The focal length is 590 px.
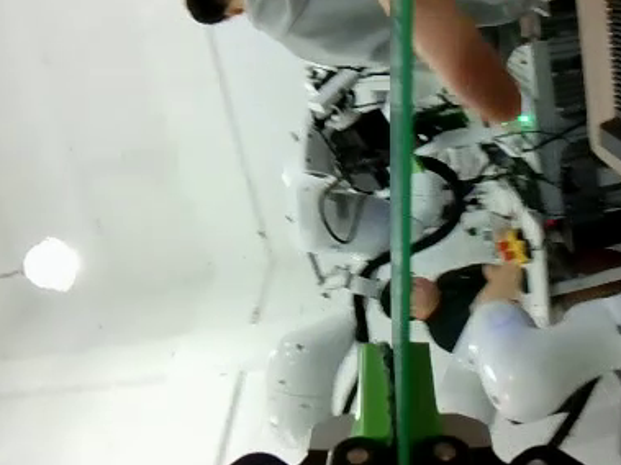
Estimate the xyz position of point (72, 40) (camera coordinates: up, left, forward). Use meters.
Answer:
(1.560, 2.003, 4.467)

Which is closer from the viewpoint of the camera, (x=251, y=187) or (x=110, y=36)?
(x=110, y=36)

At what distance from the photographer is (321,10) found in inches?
49.11

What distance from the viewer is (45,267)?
351.6 cm

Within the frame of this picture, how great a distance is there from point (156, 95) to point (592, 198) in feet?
12.480

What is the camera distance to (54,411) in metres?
3.912

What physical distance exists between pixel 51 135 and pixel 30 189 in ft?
1.861

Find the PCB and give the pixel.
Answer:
(402, 184)

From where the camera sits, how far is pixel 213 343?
14.595 feet

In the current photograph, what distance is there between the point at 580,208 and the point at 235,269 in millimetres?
3991

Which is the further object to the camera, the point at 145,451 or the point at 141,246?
the point at 141,246

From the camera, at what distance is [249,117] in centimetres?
479.9

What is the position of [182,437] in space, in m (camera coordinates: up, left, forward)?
(-1.301, 0.832, 3.561)

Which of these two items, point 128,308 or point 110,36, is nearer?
point 110,36

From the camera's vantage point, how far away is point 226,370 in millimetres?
4114

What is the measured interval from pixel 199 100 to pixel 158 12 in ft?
2.656

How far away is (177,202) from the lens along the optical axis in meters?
5.125

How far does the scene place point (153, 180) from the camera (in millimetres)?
5025
